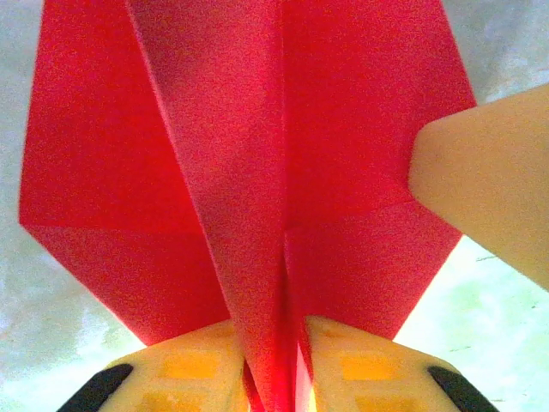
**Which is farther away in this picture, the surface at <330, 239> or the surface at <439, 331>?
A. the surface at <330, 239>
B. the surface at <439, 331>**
B. the surface at <439, 331>

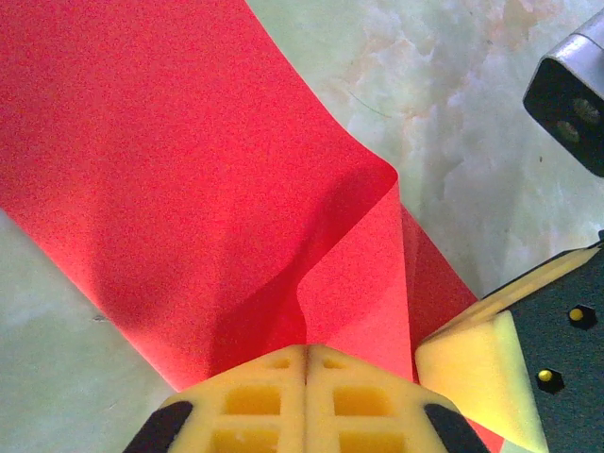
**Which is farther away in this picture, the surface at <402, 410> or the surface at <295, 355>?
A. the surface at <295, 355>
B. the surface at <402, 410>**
A. the surface at <295, 355>

